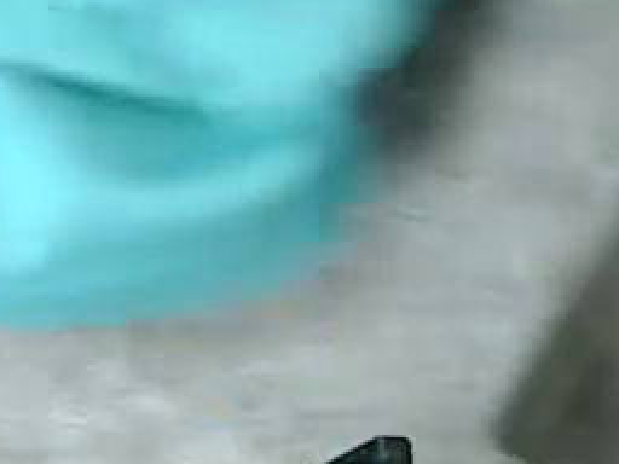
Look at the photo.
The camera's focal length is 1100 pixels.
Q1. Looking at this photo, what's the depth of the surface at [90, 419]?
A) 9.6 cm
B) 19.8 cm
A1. B) 19.8 cm

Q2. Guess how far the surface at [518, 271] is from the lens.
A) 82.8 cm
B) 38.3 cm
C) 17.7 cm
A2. C) 17.7 cm

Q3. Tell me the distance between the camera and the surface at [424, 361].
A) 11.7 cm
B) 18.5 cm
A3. B) 18.5 cm

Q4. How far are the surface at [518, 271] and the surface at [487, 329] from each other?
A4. 1.2 cm

